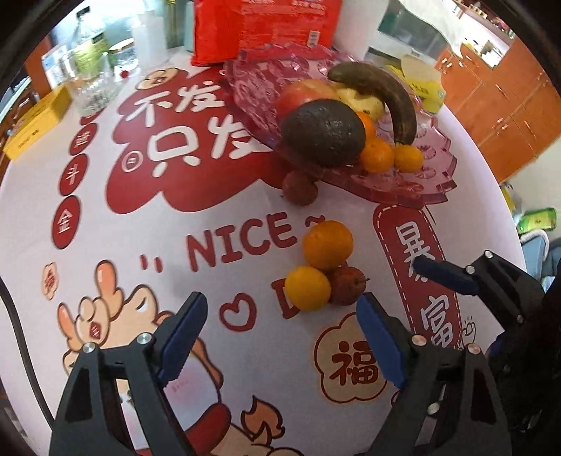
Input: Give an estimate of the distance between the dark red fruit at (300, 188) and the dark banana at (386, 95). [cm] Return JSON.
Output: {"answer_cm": 15.8}
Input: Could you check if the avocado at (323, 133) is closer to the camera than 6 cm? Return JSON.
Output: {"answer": false}
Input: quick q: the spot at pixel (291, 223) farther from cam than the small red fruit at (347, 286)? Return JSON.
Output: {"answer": true}
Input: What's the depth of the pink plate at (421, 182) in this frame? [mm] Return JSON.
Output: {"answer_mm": 174}
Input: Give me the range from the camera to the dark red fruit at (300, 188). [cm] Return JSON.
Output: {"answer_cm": 17.4}
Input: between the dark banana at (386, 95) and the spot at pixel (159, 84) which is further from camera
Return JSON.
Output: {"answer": "spot at pixel (159, 84)"}
